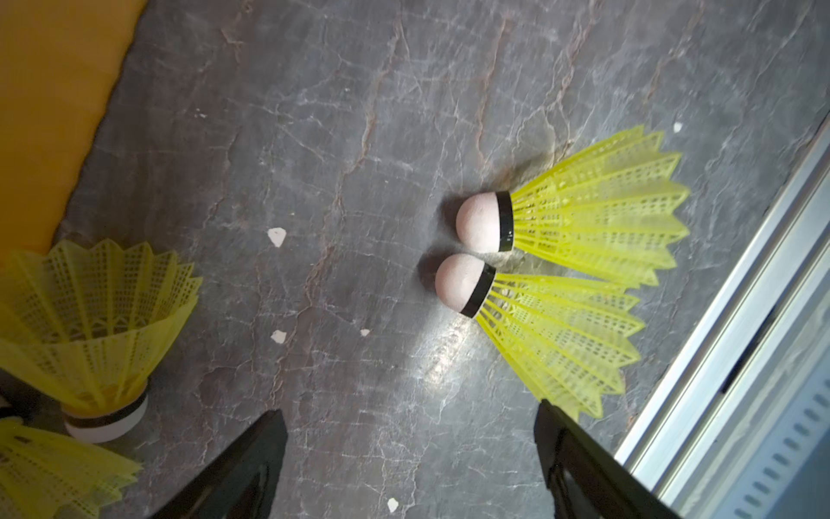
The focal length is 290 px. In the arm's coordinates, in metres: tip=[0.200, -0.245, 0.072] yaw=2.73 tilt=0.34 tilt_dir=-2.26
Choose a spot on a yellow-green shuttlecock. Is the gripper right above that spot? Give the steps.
Yellow-green shuttlecock: pixel (560, 325)
Spot straight below the gripper: (399, 339)
Offset right in the picture ~ 0.063 m
Offset up in the picture ~ 0.020 m
Picture right, in the arm's axes = (cos(yaw), sin(yaw)) = (cos(2.73), sin(2.73)) = (-0.916, 0.400)
Picture up, in the arm's axes = (-sin(yaw), cos(yaw)) = (-0.400, -0.916)
Move = offset right * picture right + offset up * picture up = 0.063 * (-0.916, 0.400) + 0.020 * (-0.400, -0.916) = (-0.066, 0.007) m
Target = tip + move = (0.200, -0.245) + (-0.066, 0.007) = (0.134, -0.238) m
Distance to move = sqrt((-0.066)**2 + 0.007**2) = 0.066 m
Lined up (within 0.02 m)? 0.066 >= 0.02, so no
